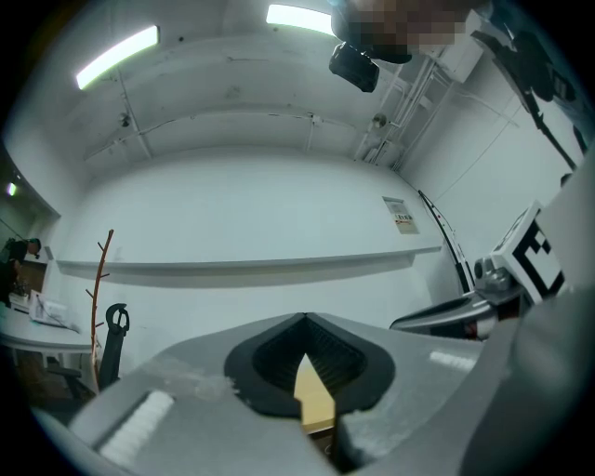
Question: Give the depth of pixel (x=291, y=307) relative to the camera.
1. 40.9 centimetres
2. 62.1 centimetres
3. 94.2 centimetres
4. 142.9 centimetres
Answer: 3

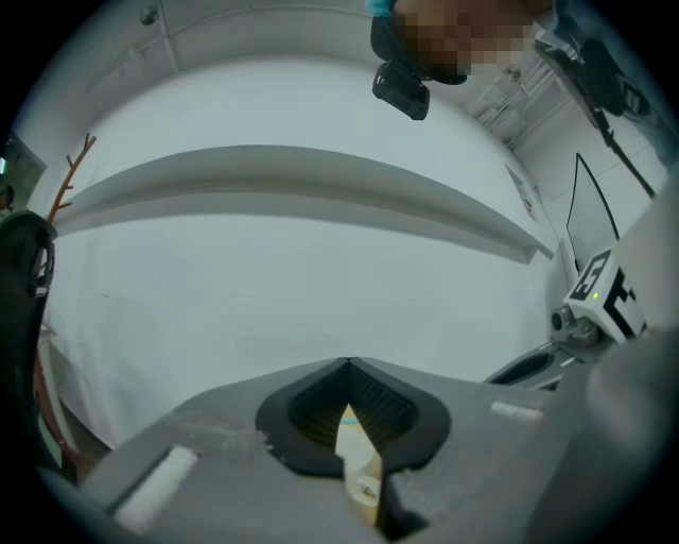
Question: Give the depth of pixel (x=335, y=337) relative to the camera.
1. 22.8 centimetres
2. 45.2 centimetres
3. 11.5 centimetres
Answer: 2

